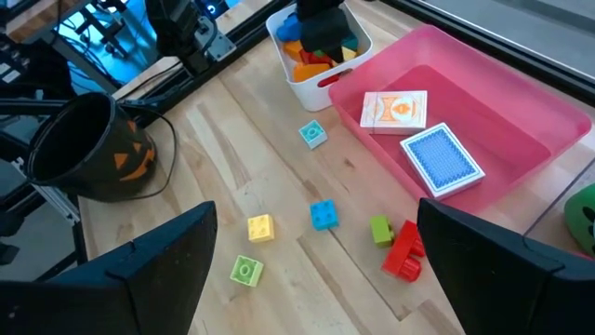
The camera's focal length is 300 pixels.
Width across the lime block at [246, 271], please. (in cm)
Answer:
approx. 3.8 cm
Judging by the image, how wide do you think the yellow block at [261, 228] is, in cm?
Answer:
approx. 3.7 cm
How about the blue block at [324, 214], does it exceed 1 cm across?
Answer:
yes
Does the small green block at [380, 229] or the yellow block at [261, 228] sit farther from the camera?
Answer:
the yellow block
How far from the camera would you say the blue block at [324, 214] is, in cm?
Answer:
approx. 40.5 cm
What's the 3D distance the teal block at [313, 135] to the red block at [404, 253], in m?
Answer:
approx. 0.217 m
